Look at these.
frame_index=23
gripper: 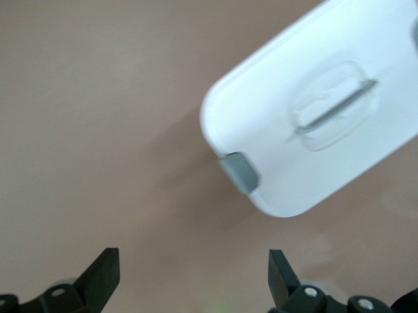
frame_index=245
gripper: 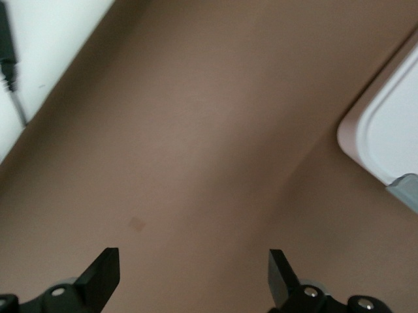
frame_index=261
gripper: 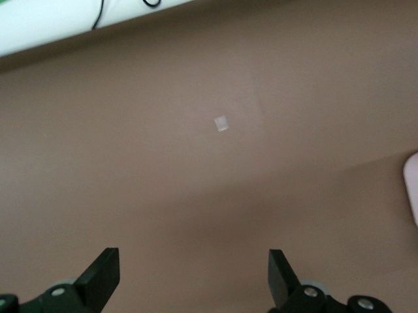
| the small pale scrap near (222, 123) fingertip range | 42.0 cm |
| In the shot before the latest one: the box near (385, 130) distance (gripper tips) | 29.7 cm |
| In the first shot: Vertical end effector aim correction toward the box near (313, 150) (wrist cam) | up |
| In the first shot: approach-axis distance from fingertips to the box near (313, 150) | 22.0 cm |
